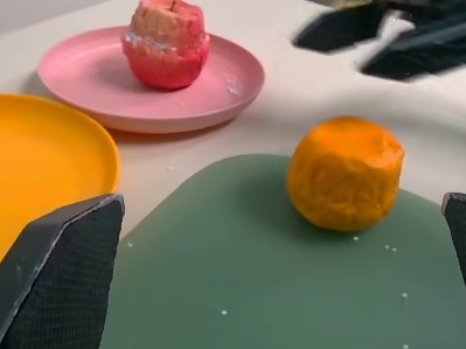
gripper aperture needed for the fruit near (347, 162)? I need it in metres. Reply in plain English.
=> The estimated width of the fruit near (347, 162) is 0.061 metres.
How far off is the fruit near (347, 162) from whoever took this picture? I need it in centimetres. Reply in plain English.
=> Relative to the camera, the fruit near (347, 162) sits at a depth of 24.4 centimetres.
